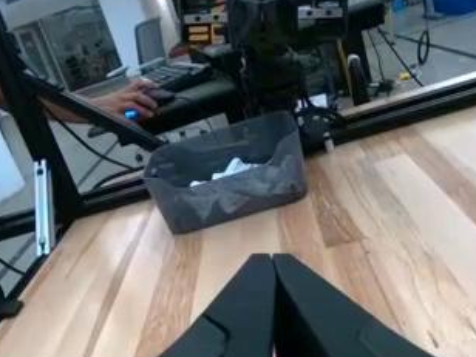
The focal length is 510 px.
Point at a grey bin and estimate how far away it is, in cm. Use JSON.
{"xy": [260, 139], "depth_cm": 69.7}
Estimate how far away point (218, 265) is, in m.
0.52
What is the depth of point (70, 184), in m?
0.80
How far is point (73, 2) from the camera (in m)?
5.20
